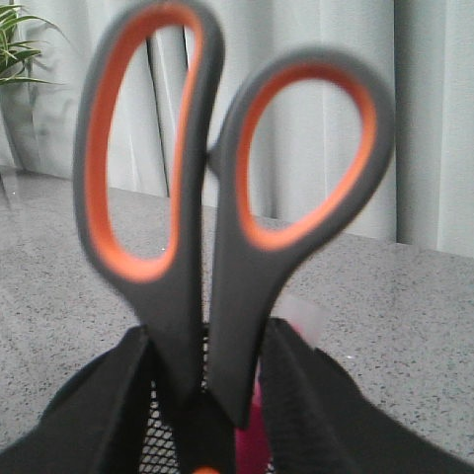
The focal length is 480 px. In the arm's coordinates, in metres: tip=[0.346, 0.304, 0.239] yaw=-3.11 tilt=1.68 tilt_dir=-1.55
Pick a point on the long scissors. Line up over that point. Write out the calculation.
Long scissors: at (224, 257)
Spot straight below the gripper: (211, 358)
Offset right in the picture ≈ 0.005 m
Offset up in the picture ≈ -0.010 m (measured parallel to the ground, though from here the point appears above the landing spot)
Picture right, in the arm's axes = (cos(yaw), sin(yaw)) = (cos(-3.11), sin(-3.11)) = (-1.000, -0.032)
Picture up, in the arm's axes = (-sin(yaw), cos(yaw)) = (0.032, -1.000)
Move = offset right · picture right + offset up · picture up = 0.005 · (-1.000, -0.032) + (-0.010) · (0.032, -1.000) = (-0.005, 0.010) m
Target = tip + move = (0.346, 0.304) + (-0.005, 0.010) = (0.341, 0.314) m
Distance to move = √((-0.005)² + 0.010²) = 0.011 m
Lined up to begin with (within 0.02 m)? 0.011 < 0.02, so yes
